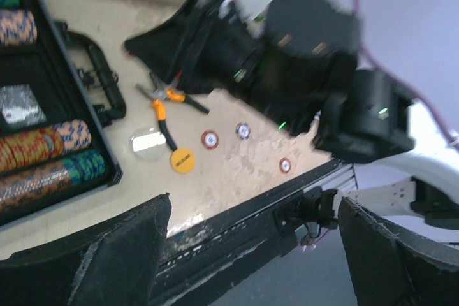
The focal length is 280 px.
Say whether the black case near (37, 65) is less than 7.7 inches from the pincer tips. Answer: No.
